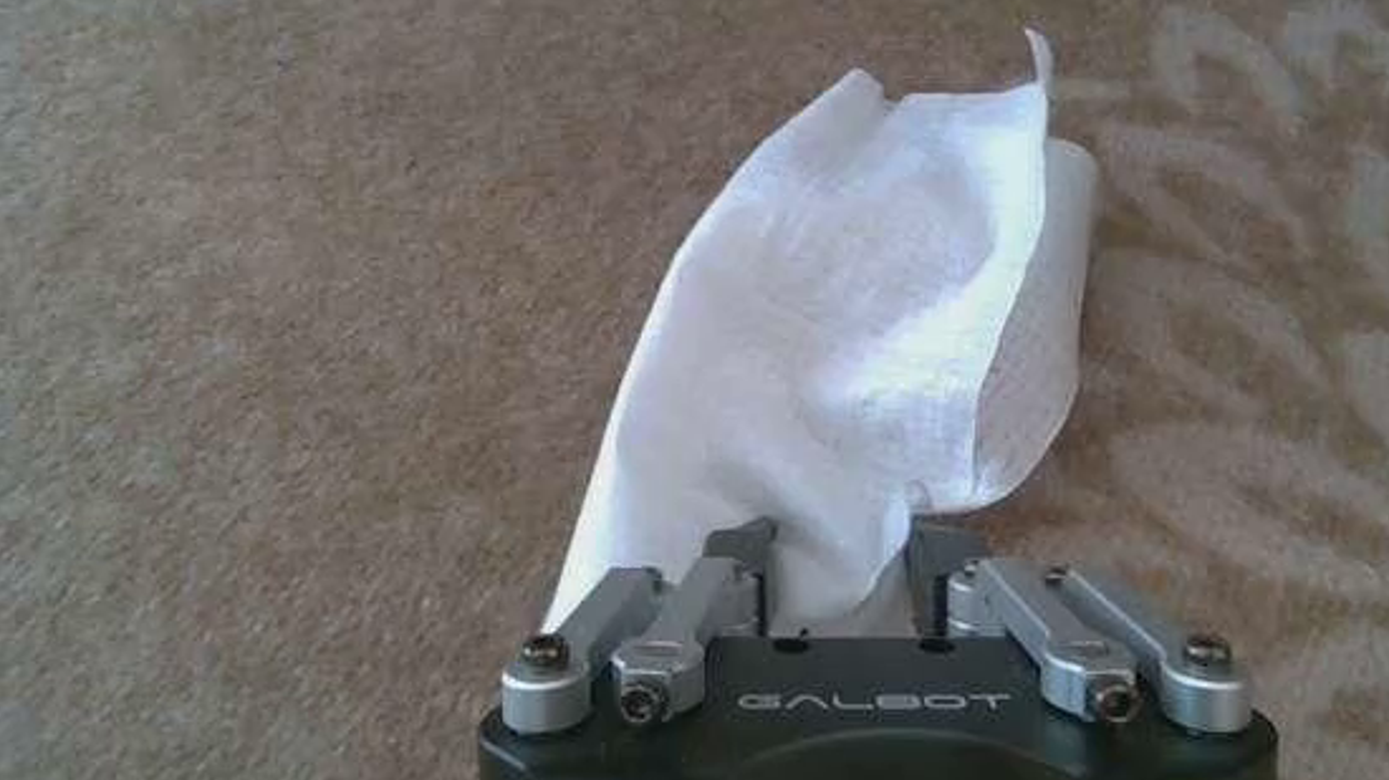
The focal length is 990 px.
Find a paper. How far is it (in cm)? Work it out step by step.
Position in the image: (854, 319)
Edge pixels: (661, 288), (1067, 417)
Span in the image = sqrt((1067 - 661)^2 + (417 - 288)^2) = 426 px
Actual span ≈ 10.0 cm
Distance = focal length * actual span / span in the image = 990 * 10.0 / 426 = 23.2 cm
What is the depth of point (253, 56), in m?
0.318
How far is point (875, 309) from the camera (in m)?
0.238
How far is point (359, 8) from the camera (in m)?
0.327
